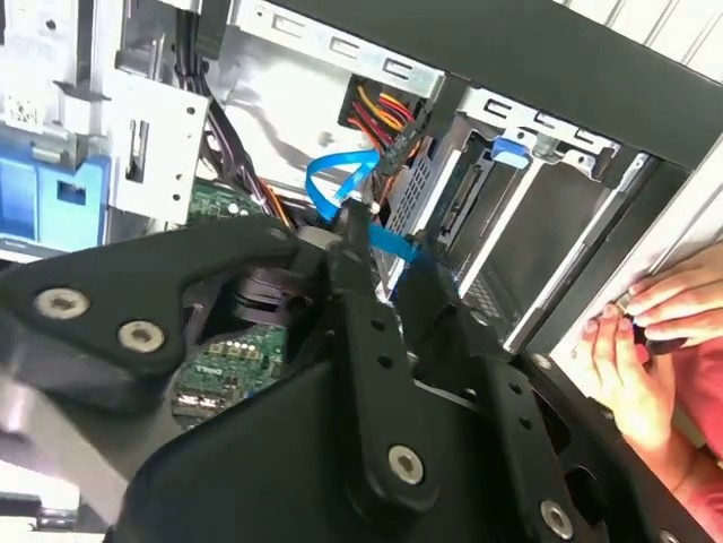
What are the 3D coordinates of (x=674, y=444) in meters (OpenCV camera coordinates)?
(0.445, 0.248, 0.625)

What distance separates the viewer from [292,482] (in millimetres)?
63

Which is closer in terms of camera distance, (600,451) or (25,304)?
(25,304)

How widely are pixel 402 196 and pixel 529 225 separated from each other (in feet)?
0.315

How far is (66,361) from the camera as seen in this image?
2.48 inches

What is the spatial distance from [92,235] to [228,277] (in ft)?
0.446

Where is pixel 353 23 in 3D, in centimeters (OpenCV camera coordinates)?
(-0.2, -8.9, 16.2)

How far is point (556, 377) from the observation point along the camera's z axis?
0.115m

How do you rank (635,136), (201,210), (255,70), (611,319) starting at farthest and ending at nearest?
(611,319) > (201,210) > (255,70) > (635,136)

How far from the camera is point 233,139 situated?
23.0cm

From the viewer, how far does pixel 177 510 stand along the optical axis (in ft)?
0.177

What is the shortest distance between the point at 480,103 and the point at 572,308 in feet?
0.430

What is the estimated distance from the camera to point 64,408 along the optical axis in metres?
0.065

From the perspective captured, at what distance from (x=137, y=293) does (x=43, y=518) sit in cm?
36.9

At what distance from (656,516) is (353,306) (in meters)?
0.069

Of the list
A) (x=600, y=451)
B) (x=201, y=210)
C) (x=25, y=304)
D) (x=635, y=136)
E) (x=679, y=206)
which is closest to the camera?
(x=25, y=304)

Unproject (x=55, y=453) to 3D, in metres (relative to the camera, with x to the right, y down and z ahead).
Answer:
(-0.045, 0.028, 0.066)

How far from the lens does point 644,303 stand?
0.461 m

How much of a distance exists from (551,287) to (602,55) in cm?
12.0

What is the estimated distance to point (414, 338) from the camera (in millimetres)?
136

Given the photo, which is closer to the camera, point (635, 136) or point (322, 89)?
point (635, 136)

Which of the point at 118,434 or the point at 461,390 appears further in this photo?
the point at 461,390

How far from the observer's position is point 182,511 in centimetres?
5.4
